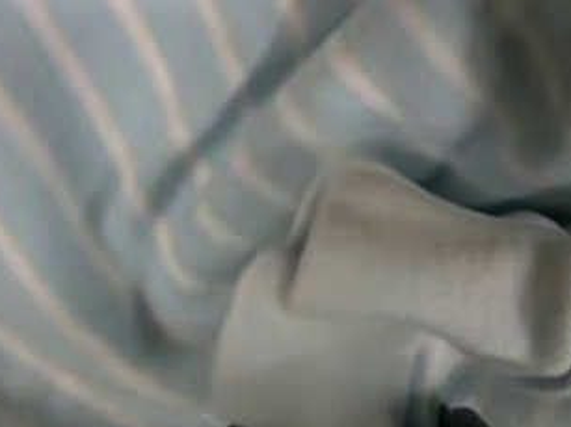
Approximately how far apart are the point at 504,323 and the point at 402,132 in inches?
1.35

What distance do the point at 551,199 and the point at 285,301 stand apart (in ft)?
0.150

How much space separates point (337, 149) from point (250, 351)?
0.034m

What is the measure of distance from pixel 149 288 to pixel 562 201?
6.6cm

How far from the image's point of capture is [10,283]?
0.091 m

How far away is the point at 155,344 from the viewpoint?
3.77 inches

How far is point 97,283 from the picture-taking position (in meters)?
0.092

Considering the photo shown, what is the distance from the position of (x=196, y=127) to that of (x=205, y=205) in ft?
0.037

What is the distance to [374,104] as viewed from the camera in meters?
0.086

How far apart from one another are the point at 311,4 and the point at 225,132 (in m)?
0.022

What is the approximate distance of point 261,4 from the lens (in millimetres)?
83

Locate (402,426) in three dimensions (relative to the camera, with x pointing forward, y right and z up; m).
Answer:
(0.093, 0.019, -0.034)

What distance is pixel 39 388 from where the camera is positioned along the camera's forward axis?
98 mm

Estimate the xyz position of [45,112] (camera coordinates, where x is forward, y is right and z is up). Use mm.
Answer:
(85, -31, 13)

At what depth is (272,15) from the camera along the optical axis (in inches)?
3.31

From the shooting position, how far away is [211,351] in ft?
0.316

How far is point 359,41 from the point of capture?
85mm

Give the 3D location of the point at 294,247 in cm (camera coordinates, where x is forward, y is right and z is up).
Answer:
(9.3, 0.2, -0.5)
